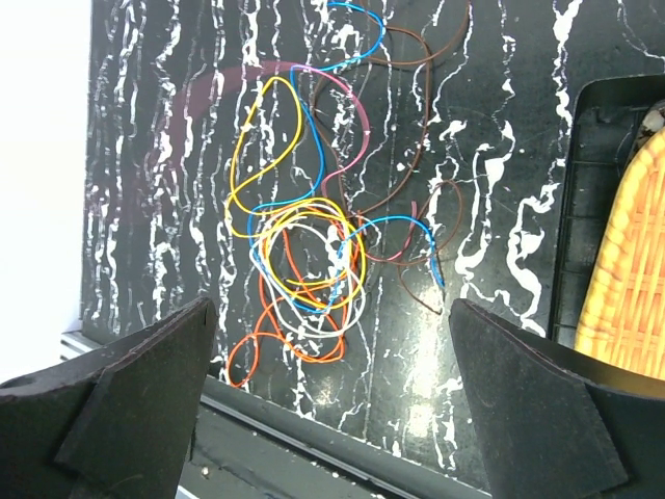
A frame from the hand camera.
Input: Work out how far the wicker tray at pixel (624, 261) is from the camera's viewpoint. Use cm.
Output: 21.8 cm.
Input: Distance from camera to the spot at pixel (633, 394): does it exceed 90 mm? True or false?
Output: False.
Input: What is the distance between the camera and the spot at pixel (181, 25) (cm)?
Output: 53.5 cm.
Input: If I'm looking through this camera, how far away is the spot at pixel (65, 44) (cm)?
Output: 70.3 cm.
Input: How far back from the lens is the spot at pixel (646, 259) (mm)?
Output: 215 mm.
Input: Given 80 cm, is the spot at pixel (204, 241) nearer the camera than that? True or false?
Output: True.
